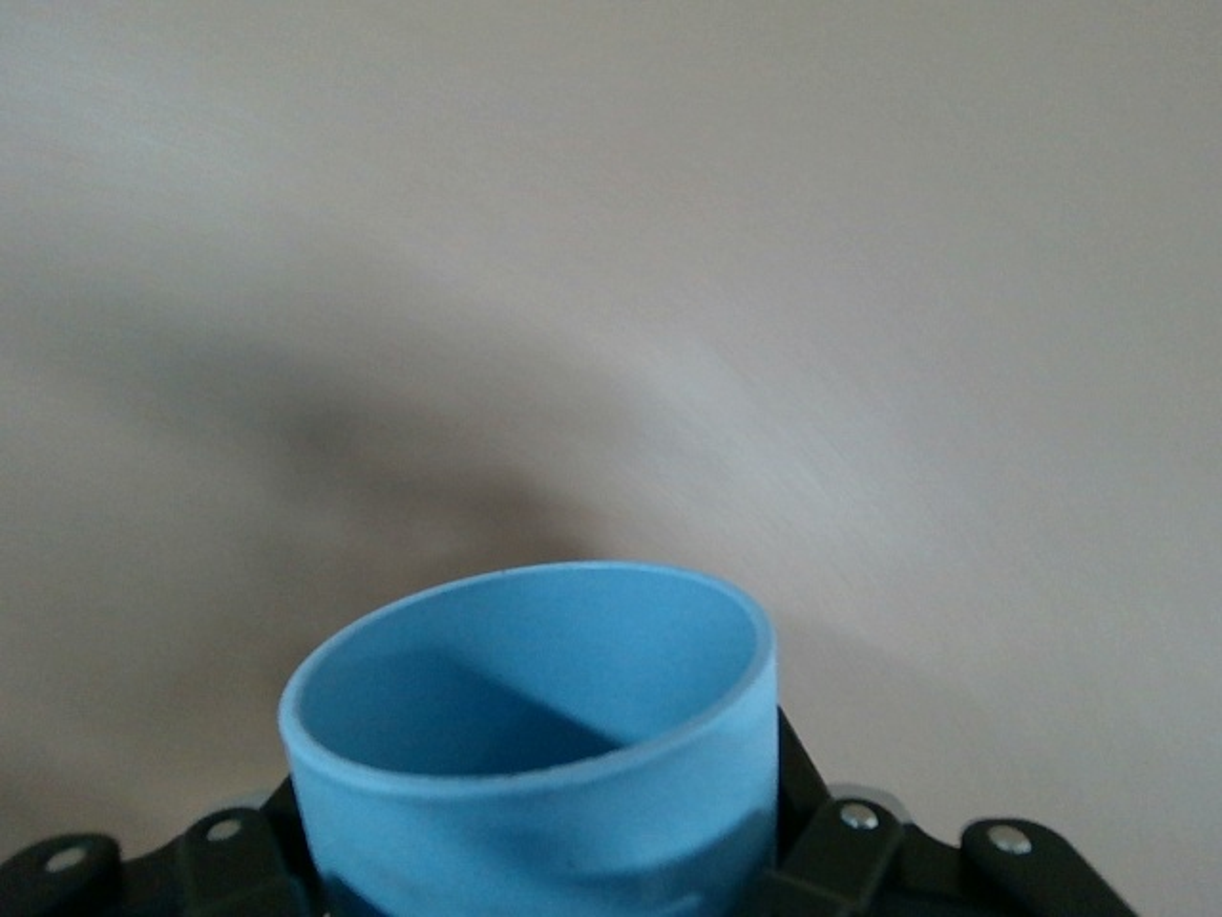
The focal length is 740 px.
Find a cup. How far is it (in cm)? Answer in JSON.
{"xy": [531, 740], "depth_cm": 16.3}
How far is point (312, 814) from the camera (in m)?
0.102
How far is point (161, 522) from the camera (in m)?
0.205
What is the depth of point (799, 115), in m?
0.205
